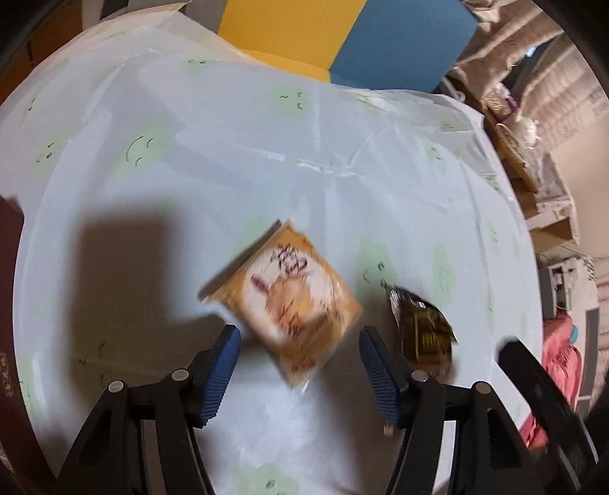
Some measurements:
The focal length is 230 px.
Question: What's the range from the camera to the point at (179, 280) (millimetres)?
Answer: 128 mm.

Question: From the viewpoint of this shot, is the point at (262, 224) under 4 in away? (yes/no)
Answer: No.

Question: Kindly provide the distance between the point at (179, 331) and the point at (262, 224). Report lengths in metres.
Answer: 0.088 m.

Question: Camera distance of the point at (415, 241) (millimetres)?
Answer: 206 mm.

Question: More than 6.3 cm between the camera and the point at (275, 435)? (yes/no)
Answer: Yes.

